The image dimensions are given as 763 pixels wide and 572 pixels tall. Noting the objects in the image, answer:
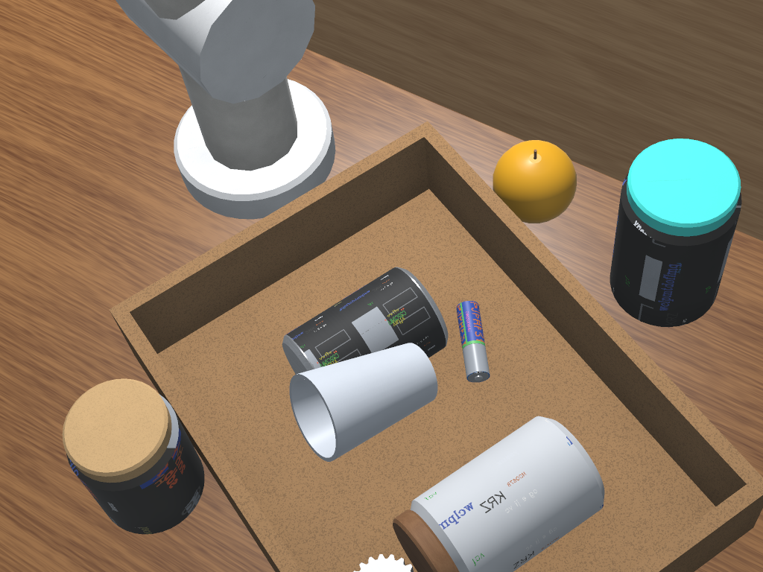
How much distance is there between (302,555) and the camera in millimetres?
884

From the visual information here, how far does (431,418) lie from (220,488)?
0.556ft

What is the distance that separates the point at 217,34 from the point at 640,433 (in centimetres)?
43.0

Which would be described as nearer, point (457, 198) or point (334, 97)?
point (457, 198)

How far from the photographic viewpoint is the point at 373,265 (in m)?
1.012

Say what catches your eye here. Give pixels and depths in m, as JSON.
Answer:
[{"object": "jar", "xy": [133, 456], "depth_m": 0.819}, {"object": "cup", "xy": [360, 398], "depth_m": 0.833}]

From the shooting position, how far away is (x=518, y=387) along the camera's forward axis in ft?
3.084

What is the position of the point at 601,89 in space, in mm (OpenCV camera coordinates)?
(237, -213, 1300)

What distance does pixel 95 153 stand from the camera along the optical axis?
1.108 metres

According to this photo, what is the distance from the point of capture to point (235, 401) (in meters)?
0.956

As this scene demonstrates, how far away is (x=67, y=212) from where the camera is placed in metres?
1.075

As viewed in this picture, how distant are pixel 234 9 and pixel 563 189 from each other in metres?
0.305

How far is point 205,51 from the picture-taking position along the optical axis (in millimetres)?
865

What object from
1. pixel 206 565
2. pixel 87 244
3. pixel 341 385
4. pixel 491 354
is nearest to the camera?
pixel 341 385

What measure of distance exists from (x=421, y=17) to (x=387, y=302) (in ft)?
1.880

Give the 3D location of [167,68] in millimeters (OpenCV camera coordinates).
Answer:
(-205, -209, 1156)

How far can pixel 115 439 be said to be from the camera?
0.827 m

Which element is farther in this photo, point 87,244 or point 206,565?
point 87,244
